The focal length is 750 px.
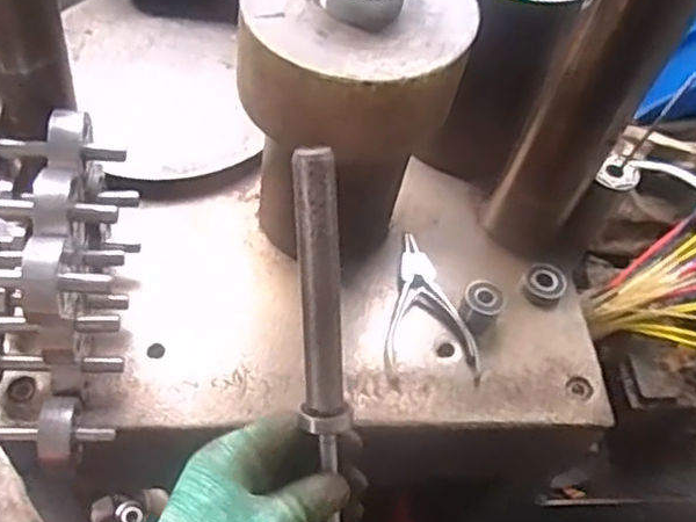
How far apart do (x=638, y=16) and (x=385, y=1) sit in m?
0.154

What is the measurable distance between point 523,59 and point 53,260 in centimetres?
41.4

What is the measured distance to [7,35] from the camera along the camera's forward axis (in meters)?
0.440

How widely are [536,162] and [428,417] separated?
213 mm

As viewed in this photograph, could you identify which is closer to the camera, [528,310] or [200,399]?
[200,399]

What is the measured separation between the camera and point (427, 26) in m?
0.477

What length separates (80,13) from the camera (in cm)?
74.6

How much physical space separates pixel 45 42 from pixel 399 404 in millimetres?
351

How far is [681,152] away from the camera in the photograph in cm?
80.1

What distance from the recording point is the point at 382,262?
64.0 centimetres

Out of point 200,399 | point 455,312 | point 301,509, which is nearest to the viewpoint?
point 301,509

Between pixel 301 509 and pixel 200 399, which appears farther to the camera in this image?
pixel 200 399

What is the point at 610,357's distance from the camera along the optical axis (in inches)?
29.46

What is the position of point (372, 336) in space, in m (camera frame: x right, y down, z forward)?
(0.016, 0.061, 0.597)

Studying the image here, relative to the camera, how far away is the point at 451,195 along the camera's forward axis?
69.9 cm

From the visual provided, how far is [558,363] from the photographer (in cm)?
60.9

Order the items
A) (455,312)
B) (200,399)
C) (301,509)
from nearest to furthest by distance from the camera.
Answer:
(301,509)
(200,399)
(455,312)

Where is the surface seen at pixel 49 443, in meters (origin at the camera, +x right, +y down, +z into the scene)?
(-0.196, 0.120, 0.464)

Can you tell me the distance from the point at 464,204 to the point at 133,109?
0.310 m

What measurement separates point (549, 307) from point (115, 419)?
1.173ft

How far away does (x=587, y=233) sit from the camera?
0.667 meters

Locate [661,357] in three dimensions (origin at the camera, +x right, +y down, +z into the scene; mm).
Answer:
(284, 92, 738)

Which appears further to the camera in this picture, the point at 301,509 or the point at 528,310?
the point at 528,310
